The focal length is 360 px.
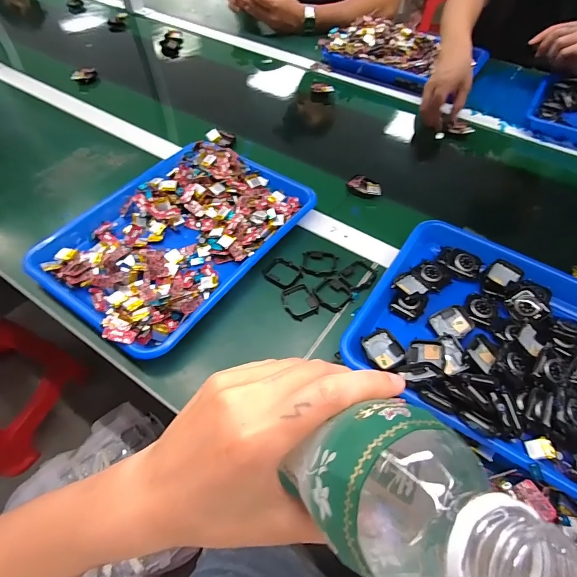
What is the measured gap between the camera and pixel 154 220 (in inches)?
20.09

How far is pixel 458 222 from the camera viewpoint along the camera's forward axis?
118.0 centimetres

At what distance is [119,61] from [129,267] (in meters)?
2.443

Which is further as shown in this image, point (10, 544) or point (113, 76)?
point (113, 76)

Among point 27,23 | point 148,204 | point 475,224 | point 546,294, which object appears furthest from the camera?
point 27,23

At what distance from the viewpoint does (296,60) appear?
0.874 m

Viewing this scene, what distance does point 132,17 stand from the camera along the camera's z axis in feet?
3.483

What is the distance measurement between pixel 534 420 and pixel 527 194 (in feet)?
2.682

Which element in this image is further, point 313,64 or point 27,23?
point 27,23

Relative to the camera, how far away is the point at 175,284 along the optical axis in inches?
17.10

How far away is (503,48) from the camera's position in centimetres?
89.7

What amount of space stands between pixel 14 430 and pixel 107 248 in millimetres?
864

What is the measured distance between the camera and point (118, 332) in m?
0.382

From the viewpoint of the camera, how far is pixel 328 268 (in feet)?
1.553

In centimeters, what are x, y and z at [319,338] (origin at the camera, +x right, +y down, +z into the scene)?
(3.7, 5.8, 41.9)

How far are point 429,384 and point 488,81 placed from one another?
2.510 feet

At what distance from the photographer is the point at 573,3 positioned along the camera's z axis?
2.551 feet

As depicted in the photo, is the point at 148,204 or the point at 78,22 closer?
the point at 148,204

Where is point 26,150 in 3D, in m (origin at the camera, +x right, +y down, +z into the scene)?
(-0.596, -0.313, 0.857)

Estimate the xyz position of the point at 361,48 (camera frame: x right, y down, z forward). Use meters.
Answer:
(0.158, -0.516, 0.792)

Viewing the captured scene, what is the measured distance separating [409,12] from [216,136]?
7.805 ft

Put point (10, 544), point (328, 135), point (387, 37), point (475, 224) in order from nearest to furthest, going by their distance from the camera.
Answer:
point (10, 544) < point (387, 37) < point (475, 224) < point (328, 135)

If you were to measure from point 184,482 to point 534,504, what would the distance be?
285 mm
